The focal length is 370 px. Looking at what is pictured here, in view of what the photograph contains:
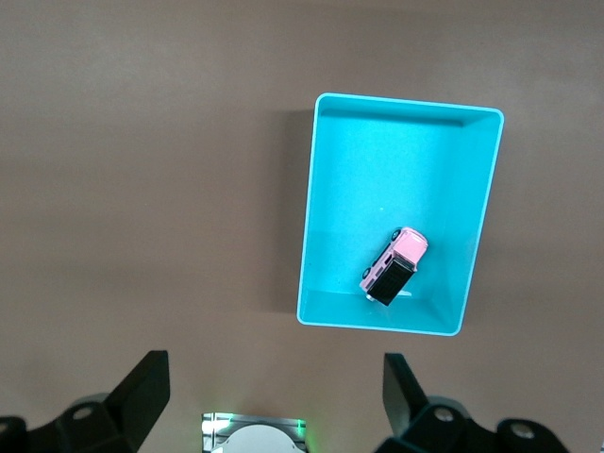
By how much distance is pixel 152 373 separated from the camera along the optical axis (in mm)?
133

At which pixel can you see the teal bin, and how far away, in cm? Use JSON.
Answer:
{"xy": [326, 208], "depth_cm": 58.2}

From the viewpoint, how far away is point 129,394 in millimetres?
117

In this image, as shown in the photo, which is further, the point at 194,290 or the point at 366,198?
the point at 194,290

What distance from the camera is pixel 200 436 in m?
0.687

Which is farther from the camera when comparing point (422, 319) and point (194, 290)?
point (194, 290)

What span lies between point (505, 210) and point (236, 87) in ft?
1.518

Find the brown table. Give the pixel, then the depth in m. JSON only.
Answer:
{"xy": [142, 190], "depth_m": 0.583}

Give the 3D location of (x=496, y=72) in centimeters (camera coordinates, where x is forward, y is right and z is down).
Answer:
(53.4, 28.4, -23.0)

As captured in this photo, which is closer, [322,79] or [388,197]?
[322,79]

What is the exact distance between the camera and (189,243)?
0.602m

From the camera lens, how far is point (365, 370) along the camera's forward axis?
648 mm

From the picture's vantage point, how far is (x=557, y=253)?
0.594 m

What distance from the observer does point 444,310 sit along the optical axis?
0.568 metres

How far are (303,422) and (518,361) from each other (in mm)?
401

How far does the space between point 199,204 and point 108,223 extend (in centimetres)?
15.7

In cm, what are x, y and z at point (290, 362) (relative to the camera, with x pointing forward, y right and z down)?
(64.7, -2.5, 24.0)

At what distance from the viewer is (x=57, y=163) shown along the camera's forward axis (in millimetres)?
575

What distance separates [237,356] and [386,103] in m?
0.482
